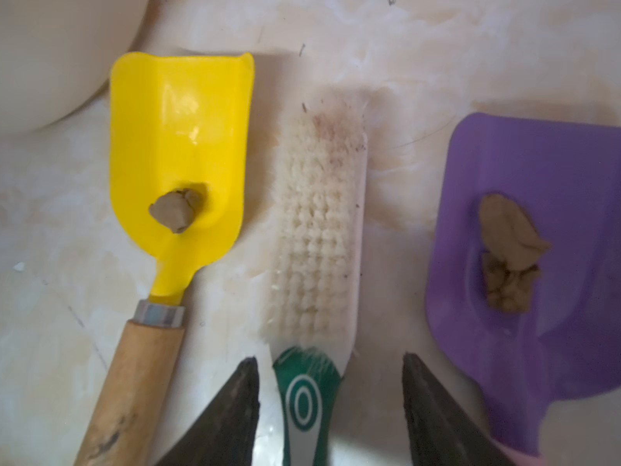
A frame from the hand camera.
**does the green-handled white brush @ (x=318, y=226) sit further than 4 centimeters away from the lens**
Yes

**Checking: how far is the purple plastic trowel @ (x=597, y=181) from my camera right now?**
About 7.8 centimeters

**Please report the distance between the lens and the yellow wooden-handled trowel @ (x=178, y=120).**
About 12.8 centimeters

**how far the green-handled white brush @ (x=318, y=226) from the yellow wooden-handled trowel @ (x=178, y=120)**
About 8.5 centimeters

